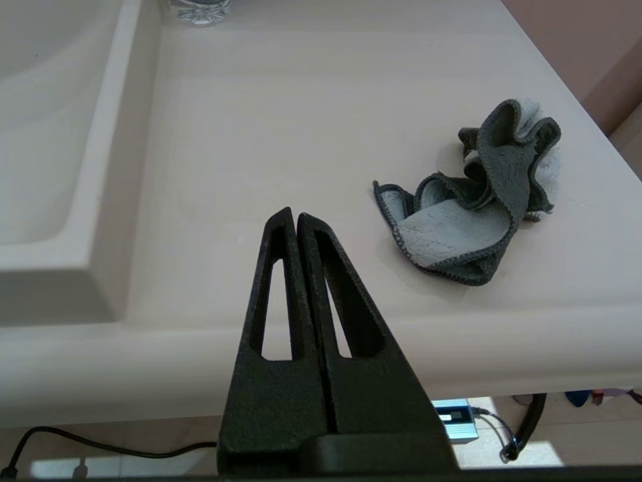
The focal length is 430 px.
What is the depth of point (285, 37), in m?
0.424
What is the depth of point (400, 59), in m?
0.412
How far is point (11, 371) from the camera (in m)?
0.224
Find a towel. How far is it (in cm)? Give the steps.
Pixel: (473, 200)
Opposite edges: (400, 251), (543, 161)
Size in pixels = sqrt((543 - 400)**2 + (251 - 161)**2) = 169 px
Real size ~ 10.6 cm
Distance = focal length * real size / size in pixels = 430 * 10.6 / 169 = 27.0 cm
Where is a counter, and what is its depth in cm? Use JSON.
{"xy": [307, 101], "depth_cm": 37.2}
